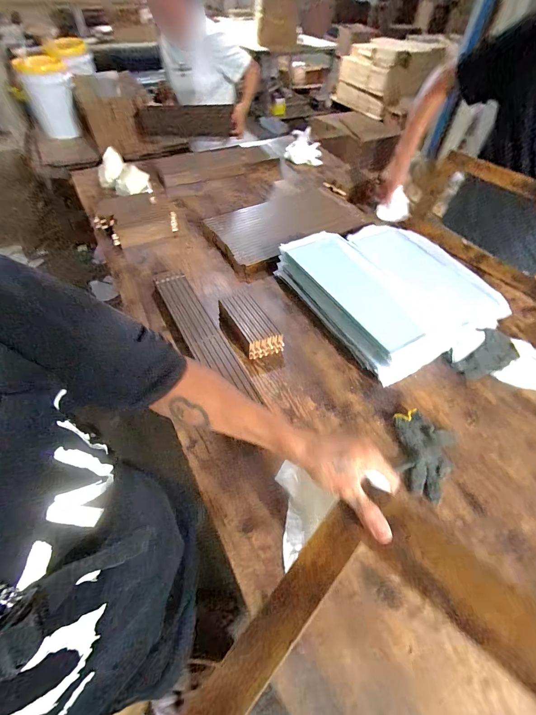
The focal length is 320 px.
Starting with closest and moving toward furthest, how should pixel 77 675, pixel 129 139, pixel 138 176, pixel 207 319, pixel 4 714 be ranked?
pixel 4 714 → pixel 77 675 → pixel 207 319 → pixel 138 176 → pixel 129 139

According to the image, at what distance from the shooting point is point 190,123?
5.692 ft

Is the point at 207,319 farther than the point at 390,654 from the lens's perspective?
Yes

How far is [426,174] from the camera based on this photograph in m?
1.185

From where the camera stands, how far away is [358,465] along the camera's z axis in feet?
1.137

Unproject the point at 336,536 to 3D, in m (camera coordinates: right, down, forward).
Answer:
(0.075, 0.198, 0.348)

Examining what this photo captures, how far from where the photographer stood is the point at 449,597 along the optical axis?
0.294 meters

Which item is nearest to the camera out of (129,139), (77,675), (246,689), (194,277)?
(77,675)

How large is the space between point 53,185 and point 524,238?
8.704 feet

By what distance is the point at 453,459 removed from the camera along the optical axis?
26.10 inches

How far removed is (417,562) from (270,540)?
31.8cm

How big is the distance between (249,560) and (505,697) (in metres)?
0.412

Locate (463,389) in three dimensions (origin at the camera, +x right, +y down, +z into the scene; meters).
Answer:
(0.490, 0.081, 0.792)

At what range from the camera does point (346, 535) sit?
344 millimetres

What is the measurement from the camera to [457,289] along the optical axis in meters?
0.922

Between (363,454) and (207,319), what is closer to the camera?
(363,454)

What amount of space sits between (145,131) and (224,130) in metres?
0.566

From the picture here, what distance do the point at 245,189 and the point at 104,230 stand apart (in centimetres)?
62.7

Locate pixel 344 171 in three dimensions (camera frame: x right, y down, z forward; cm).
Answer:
(36.6, -89.2, 150.7)

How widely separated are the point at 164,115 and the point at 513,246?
1.827 metres

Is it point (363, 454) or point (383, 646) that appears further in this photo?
point (383, 646)

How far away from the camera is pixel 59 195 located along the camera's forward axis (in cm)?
212.6

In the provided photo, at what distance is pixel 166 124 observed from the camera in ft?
5.828
